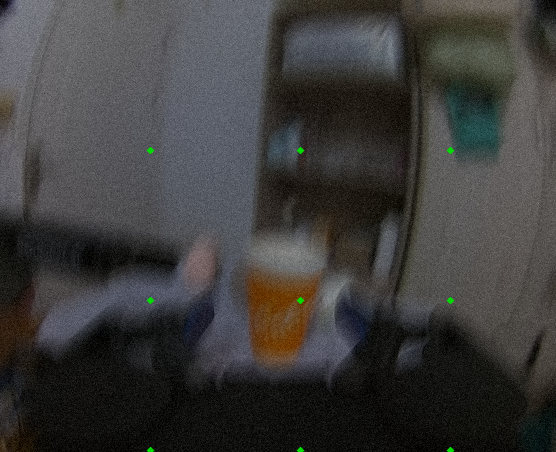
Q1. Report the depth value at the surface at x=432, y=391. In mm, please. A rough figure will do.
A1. 45

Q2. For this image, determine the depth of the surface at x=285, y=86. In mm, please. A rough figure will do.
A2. 790

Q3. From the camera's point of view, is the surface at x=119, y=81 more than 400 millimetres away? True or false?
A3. True

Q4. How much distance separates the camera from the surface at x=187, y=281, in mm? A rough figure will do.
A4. 442

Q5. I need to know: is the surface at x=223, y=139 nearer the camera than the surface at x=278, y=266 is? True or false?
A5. False

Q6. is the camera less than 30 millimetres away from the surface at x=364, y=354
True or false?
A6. False

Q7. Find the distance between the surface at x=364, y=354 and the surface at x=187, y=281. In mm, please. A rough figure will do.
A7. 417

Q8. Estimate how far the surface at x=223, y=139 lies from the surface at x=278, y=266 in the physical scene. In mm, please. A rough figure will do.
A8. 1200

